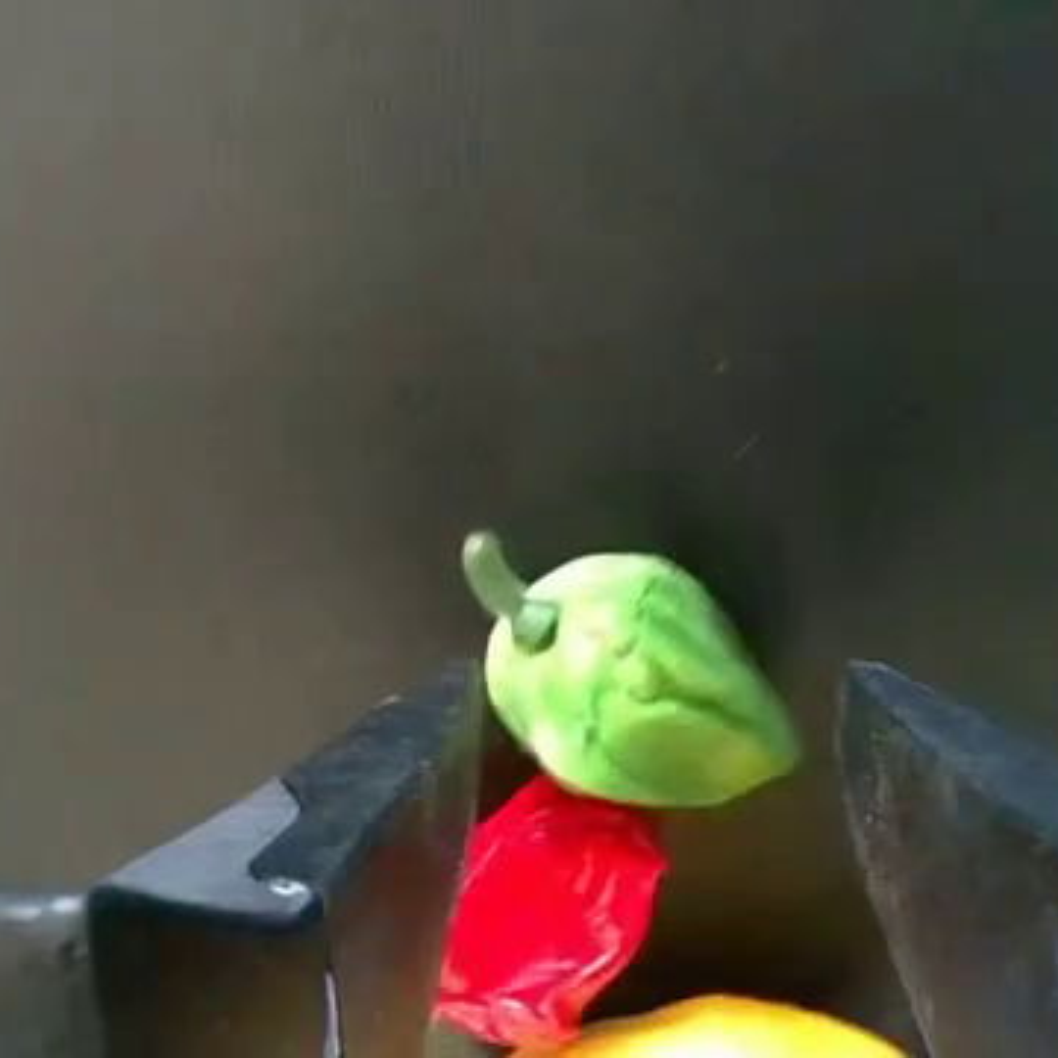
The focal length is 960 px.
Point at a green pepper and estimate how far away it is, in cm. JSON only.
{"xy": [636, 700], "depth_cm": 10.8}
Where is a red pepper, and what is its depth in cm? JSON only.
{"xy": [565, 868], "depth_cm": 12.1}
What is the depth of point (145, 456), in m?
0.108
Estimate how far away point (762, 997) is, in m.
0.152
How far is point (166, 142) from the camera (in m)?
0.096
